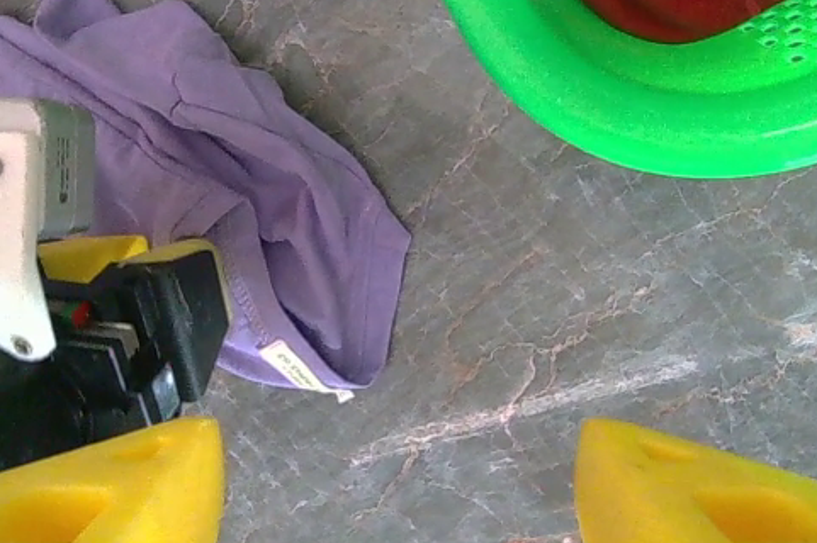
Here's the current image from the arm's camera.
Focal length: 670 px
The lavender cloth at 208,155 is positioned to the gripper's left.
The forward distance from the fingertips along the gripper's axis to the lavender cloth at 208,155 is 20.5 centimeters.
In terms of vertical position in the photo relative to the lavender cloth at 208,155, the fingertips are further down.
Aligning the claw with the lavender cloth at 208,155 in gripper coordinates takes 8.5 centimeters to the left and 3.9 centimeters down.
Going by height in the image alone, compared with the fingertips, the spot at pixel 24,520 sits lower.
